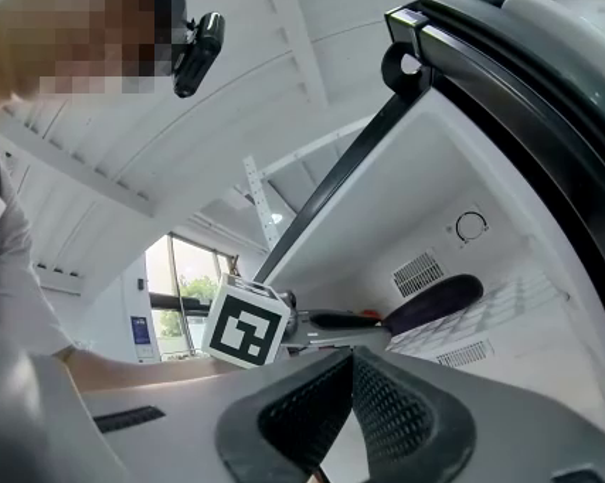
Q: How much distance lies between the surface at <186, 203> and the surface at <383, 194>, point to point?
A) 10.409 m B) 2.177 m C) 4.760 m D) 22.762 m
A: B) 2.177 m
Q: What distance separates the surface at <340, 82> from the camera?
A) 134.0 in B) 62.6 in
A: B) 62.6 in
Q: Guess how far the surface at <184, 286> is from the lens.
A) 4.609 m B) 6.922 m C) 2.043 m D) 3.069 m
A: A) 4.609 m
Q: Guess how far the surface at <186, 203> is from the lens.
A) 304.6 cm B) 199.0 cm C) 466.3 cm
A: B) 199.0 cm
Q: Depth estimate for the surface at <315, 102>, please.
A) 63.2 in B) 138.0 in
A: A) 63.2 in
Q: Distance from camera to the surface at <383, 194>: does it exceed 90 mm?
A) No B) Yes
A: B) Yes
